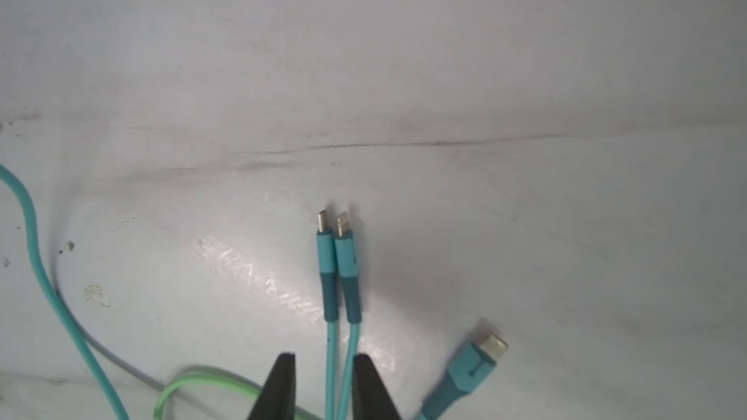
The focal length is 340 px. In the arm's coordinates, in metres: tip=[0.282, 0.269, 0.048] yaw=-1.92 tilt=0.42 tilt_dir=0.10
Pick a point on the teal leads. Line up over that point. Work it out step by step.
Teal leads: pixel (346, 256)
Spot straight below the gripper: (342, 321)
Gap right in the image: about 0.002 m
Gap up in the image: about 0.025 m
Image right, in the arm's axes = (cos(yaw), sin(yaw)) = (cos(-1.92), sin(-1.92)) = (-0.342, -0.940)
Image up, in the arm's axes = (-sin(yaw), cos(yaw)) = (0.940, -0.342)
Move = gap right * image right + gap up * image up = 0.002 * (-0.342, -0.940) + 0.025 * (0.940, -0.342) = (0.023, -0.010) m
New position = tip + move = (0.282, 0.269) + (0.023, -0.010) = (0.305, 0.259) m
Length of the move = sqrt(0.023^2 + (-0.010)^2) = 0.025 m
Lined up to begin with (within 0.02 m)? 0.025 >= 0.02, so no
